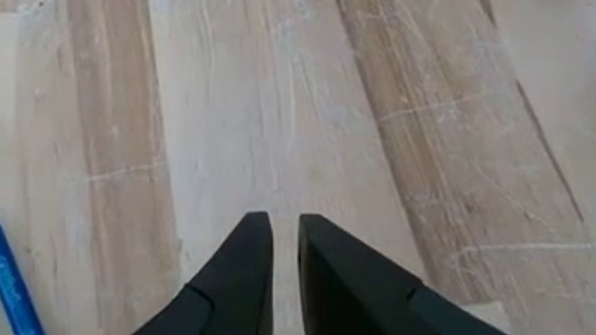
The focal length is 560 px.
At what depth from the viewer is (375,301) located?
0.238ft

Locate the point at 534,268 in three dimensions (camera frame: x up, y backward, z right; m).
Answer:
(-0.029, -0.173, 0.068)

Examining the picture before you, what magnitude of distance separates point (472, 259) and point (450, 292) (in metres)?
0.013

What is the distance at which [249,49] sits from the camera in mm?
188

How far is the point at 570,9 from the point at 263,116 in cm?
13.5

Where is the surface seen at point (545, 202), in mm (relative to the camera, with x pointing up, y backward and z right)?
(-11, -184, 76)

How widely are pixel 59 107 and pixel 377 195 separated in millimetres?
100

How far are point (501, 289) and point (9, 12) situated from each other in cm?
17.5

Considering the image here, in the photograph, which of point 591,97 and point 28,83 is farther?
point 591,97

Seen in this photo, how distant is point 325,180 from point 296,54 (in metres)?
0.047

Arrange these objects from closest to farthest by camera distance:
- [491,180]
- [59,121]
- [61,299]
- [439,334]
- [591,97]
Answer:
[439,334], [61,299], [59,121], [491,180], [591,97]

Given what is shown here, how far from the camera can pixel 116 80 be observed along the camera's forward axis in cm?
17.1

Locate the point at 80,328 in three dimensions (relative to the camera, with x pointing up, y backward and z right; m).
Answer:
(-0.041, -0.137, -0.055)

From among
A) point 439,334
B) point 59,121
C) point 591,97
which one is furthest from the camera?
point 591,97

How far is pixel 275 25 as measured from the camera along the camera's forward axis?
7.66 inches

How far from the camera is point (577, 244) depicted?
18.0 cm

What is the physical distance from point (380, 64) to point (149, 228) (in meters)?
0.097

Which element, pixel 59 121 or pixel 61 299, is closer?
pixel 61 299

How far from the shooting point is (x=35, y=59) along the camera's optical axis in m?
0.169

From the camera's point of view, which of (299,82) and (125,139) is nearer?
(125,139)

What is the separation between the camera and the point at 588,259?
0.584 feet

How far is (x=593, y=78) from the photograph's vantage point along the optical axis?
0.700 feet

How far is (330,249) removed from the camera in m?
0.089
